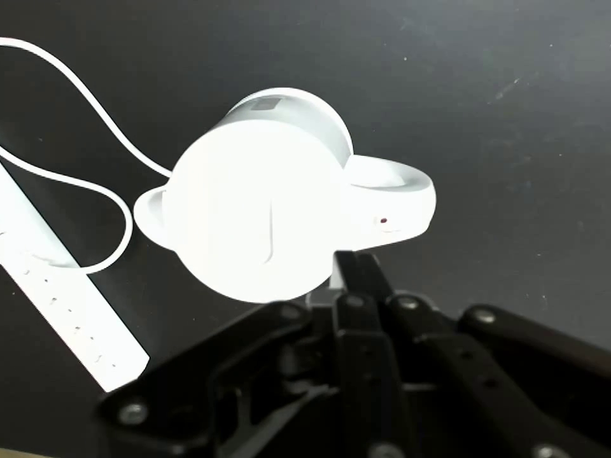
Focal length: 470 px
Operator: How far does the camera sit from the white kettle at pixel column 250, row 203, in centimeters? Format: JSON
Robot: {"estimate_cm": 29.0}
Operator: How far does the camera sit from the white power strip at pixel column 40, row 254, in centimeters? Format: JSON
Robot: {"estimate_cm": 47.7}
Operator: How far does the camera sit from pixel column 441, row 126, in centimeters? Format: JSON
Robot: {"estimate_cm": 44.5}
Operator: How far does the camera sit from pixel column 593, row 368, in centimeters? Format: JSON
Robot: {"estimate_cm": 10.5}
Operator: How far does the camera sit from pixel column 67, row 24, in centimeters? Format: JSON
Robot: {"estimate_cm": 42.6}
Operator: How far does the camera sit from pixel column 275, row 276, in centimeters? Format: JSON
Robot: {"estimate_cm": 30.6}
